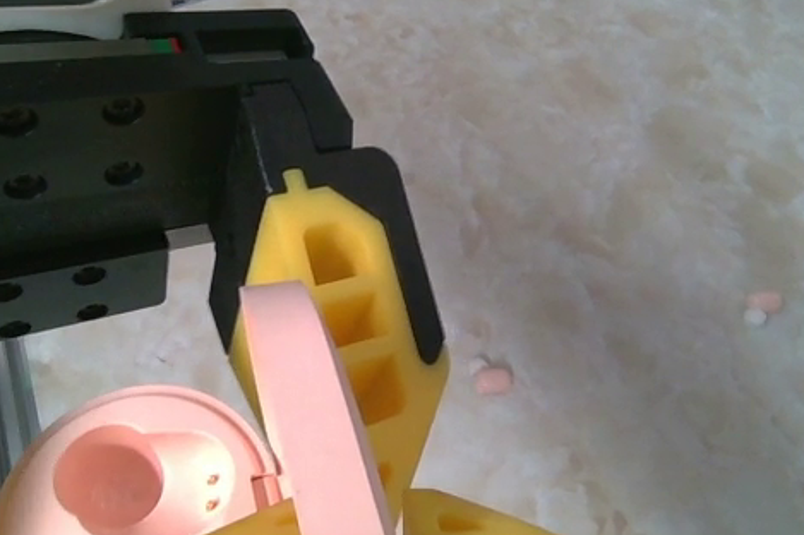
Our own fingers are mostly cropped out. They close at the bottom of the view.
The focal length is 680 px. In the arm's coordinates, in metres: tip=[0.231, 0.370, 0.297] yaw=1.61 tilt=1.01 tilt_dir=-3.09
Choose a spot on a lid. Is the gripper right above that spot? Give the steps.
Lid: pixel (321, 448)
Where the gripper would land: (385, 521)
Error right in the image ≈ -0.006 m
Error up in the image ≈ 0.000 m
Image right, in the arm's axes = (cos(yaw), sin(yaw)) = (cos(1.61), sin(1.61)) = (-0.039, 0.999)
Image up, in the arm's axes = (-sin(yaw), cos(yaw)) = (-0.999, -0.039)
Move = error right × image right + error up × image up = -0.006 × (-0.039, 0.999) + 0.000 × (-0.999, -0.039) = (0.000, -0.006) m
Target = tip + move = (0.231, 0.370) + (0.000, -0.006) = (0.231, 0.364) m
Length of the move = √(0.000² + (-0.006)²) = 0.006 m
Lined up (within 0.02 m)? 0.006 < 0.02, so yes
